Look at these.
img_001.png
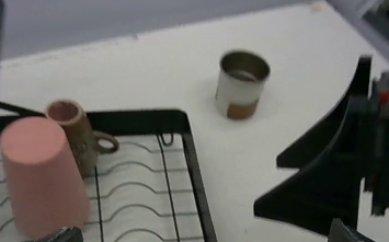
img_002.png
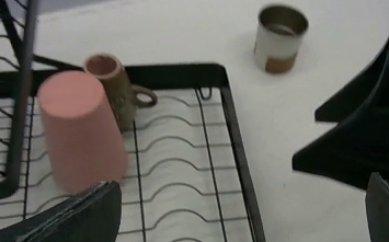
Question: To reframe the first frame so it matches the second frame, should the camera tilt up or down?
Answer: down

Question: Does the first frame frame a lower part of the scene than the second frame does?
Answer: no

